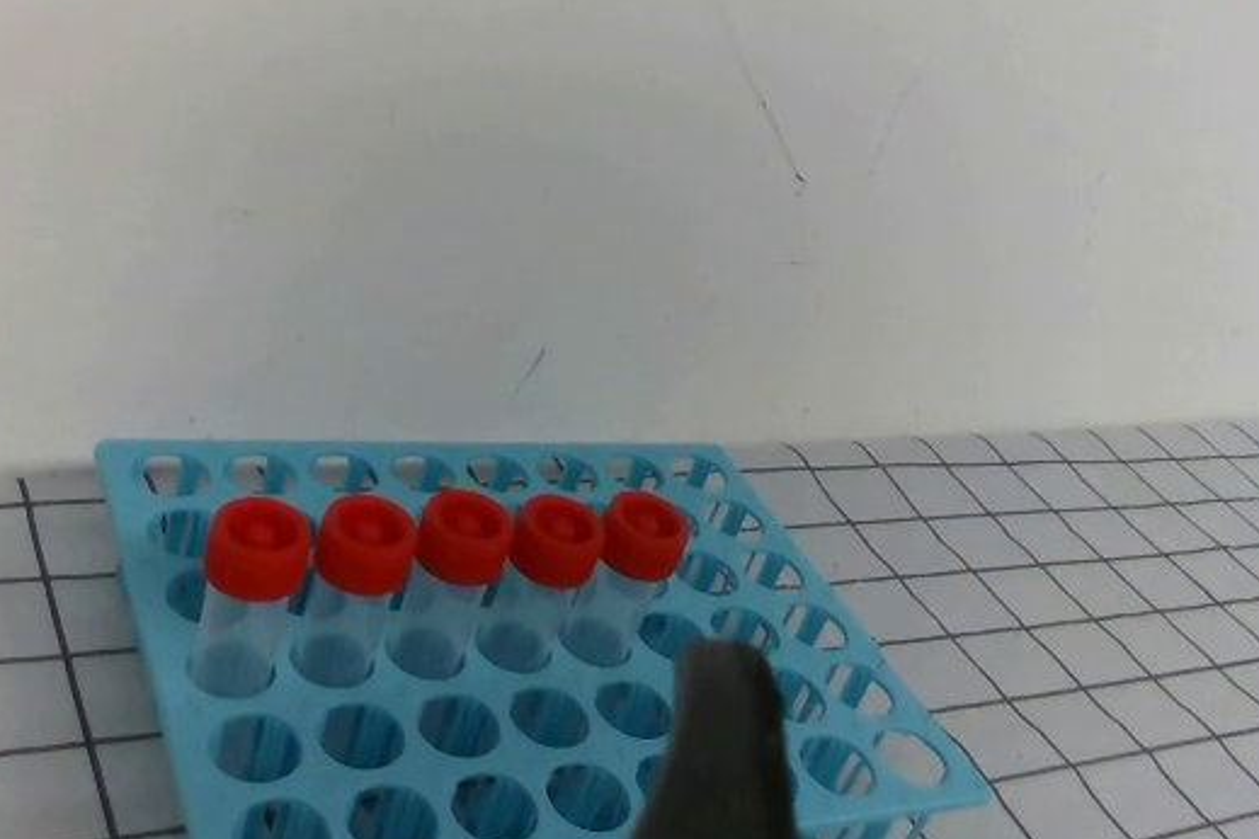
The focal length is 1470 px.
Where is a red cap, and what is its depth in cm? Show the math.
Location: (258, 537)
Opposite edges: (247, 598), (267, 499)
Size in the image = sqrt((267 - 247)^2 + (598 - 499)^2) = 101 px
True size: about 3.2 cm
Depth = focal length * true size / size in the image = 1470 * 3.2 / 101 = 46.6 cm
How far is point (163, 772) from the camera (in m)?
0.497
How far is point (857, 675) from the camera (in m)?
0.562
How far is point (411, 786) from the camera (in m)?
0.445
